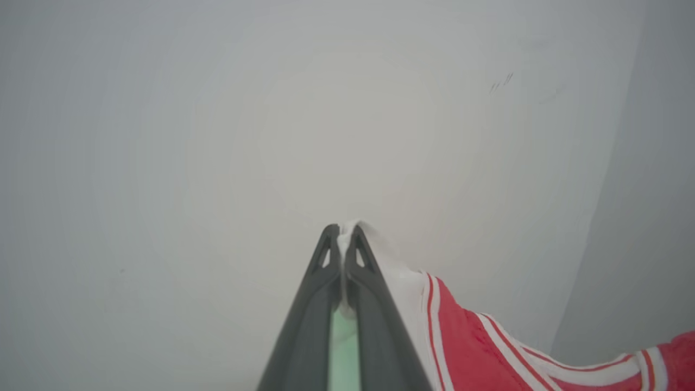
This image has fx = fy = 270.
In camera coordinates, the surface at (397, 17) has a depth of 35.0 cm.
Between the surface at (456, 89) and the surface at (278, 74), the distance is 23.3 cm.
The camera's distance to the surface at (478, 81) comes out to 35.4 cm.
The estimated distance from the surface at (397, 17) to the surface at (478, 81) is 13.8 cm.
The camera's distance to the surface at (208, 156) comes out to 34.4 cm.
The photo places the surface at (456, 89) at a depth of 35.2 cm.
